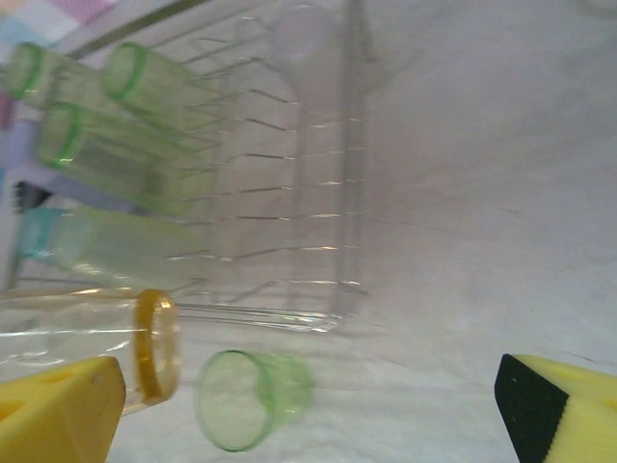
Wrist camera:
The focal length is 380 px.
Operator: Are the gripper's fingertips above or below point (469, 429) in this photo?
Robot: above
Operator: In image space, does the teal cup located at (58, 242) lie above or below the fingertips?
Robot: above
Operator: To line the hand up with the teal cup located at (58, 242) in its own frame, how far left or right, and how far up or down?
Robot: 8.7 inches to the left, then 3.2 inches down
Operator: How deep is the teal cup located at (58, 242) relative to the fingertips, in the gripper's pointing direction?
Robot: 8.9 inches
